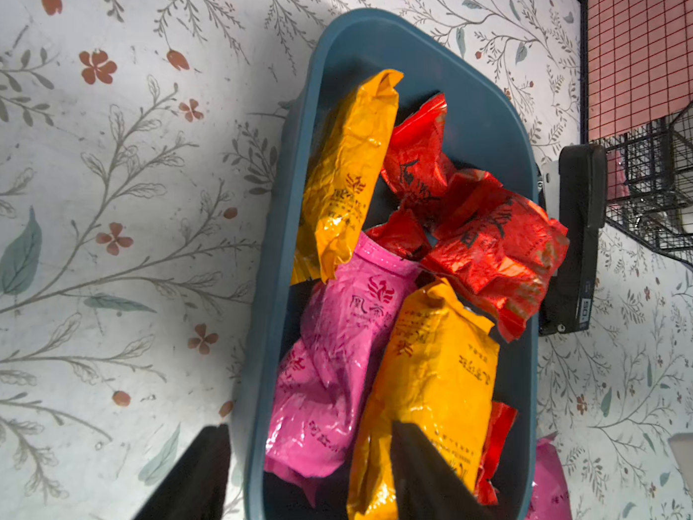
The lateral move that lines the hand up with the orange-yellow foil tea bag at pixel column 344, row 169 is 1.8 cm right.
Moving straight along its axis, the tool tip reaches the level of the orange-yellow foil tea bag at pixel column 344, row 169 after 8.9 cm.
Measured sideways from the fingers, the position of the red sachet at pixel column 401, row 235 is 5.7 cm right.
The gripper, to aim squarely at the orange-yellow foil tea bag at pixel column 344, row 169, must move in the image up.
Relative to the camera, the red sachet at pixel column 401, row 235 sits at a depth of 19.9 cm.
